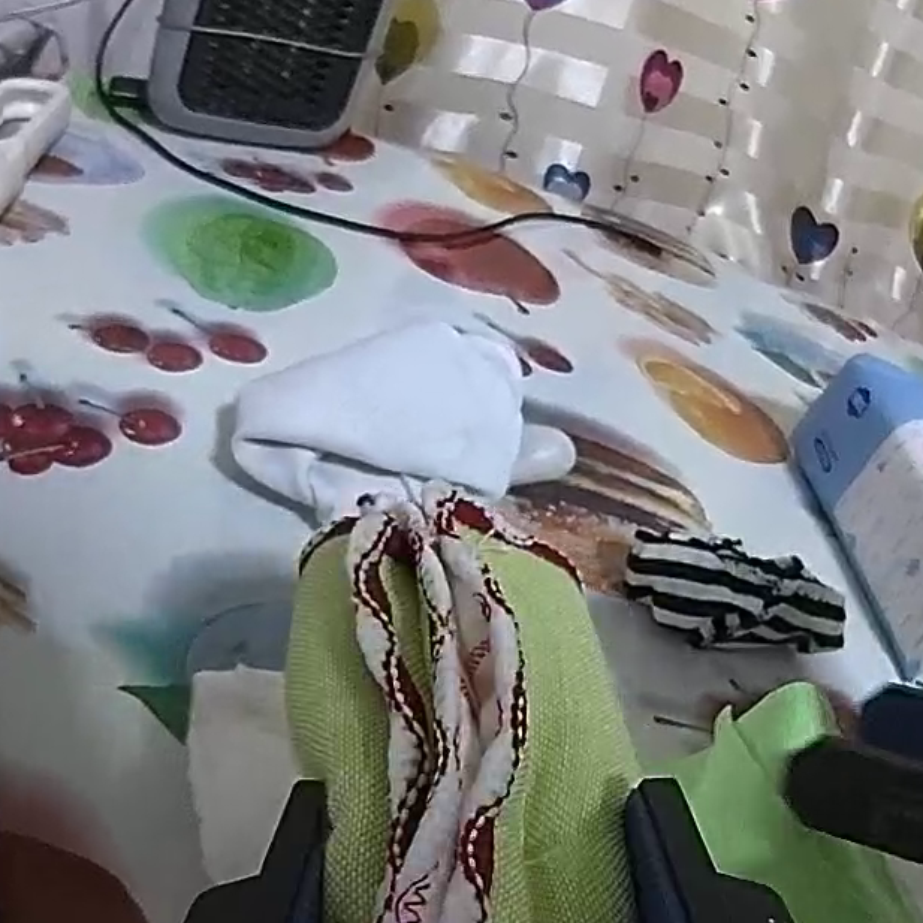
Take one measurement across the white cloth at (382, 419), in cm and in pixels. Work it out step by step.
Physical size ≈ 8.2 cm
Opposite edges: (232, 442), (519, 399)
Size in the image = √((519 - 232)² + (442 - 399)²) = 290 px
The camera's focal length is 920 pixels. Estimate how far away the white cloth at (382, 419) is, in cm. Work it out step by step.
Depth = focal length × physical size / size in the image = 920 × 8.2 / 290 = 26.0 cm
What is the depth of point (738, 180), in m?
0.695
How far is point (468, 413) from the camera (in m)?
0.255
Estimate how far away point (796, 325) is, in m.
0.550
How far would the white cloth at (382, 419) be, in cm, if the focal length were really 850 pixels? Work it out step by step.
Depth = focal length × physical size / size in the image = 850 × 8.2 / 290 = 24.0 cm
